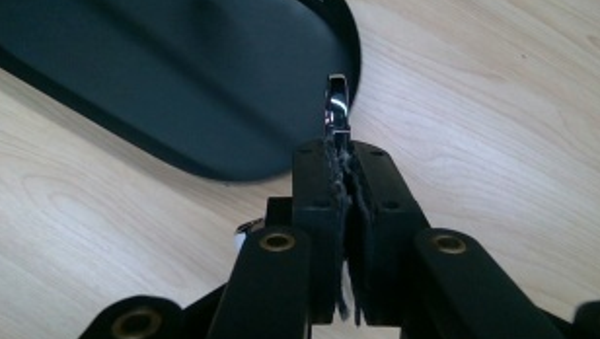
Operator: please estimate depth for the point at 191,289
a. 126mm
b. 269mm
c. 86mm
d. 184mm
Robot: b. 269mm
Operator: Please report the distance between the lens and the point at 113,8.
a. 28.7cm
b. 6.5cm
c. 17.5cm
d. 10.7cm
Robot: a. 28.7cm
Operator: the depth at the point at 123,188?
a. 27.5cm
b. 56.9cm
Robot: a. 27.5cm
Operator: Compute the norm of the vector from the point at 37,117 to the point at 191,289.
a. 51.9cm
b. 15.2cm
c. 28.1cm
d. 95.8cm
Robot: b. 15.2cm
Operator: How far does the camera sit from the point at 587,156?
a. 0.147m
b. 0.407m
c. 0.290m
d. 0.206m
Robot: c. 0.290m
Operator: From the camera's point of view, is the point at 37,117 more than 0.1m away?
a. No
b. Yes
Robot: b. Yes
